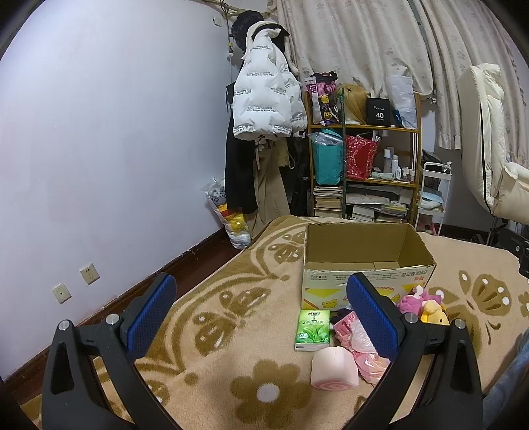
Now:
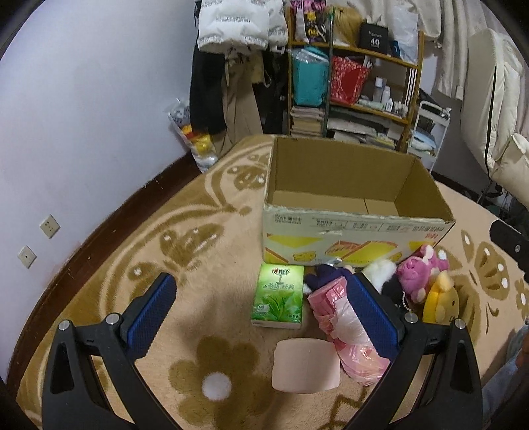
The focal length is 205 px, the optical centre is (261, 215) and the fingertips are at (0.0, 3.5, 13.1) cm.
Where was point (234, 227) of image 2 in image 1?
[278, 289]
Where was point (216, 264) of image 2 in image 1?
[267, 313]
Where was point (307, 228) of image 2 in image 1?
[330, 282]
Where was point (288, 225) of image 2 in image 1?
[318, 281]
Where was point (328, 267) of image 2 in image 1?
[346, 310]
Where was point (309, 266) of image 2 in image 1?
[334, 311]
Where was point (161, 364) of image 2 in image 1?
[225, 380]
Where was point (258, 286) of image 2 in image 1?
[299, 324]
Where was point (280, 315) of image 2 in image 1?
[315, 338]
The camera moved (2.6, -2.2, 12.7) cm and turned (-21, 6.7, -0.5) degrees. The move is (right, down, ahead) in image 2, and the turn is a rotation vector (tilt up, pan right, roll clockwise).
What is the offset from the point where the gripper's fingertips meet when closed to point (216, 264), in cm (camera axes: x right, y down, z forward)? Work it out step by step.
Match in image 1: (267, 313)
Lens distortion: too large to triangulate
Depth ≈ 26.5 cm
Right of the camera ≈ -6.1 cm
Down from the camera ≈ 6.5 cm
From the fingertips = (right, down, depth) - fingertips = (-6.1, 6.5, 26.5) - (0.0, 3.5, 13.1) = (-6.1, 3.0, 13.4) cm
Between the fingers? no
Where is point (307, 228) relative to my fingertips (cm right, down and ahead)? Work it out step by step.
Match in image 1: (330, 282)
Lens distortion: too large to triangulate
Depth ≈ 20.0 cm
Right of the camera = (x - centre x) × depth / focal length = (307 - 261) × 20.0 / 205 = 4.5 cm
Down from the camera = (y - centre y) × depth / focal length = (228 - 215) × 20.0 / 205 = 1.3 cm
From the fingertips = (right, down, depth) - fingertips = (4.5, 1.3, 20.0) - (0.0, 3.5, 13.1) = (4.5, -2.2, 6.9) cm
Between the fingers? no
